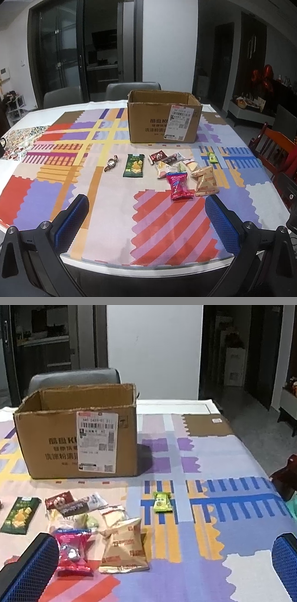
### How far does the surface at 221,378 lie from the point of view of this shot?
3.63 meters

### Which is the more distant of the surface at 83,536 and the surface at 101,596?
The surface at 83,536

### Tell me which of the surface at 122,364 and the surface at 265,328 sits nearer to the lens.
The surface at 122,364

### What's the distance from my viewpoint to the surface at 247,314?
3.14 meters

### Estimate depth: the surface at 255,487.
0.48 meters

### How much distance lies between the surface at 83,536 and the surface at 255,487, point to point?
0.34 meters

